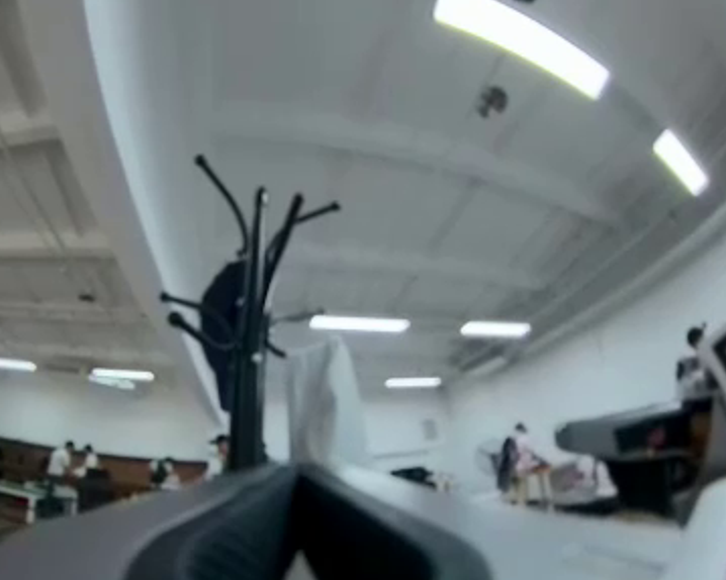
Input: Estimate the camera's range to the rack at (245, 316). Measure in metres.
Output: approximately 0.438 m
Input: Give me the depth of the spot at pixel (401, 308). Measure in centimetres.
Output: approximately 511.5 cm
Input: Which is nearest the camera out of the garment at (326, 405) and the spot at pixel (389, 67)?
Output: the garment at (326, 405)
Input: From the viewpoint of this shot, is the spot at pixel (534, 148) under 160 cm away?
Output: nope
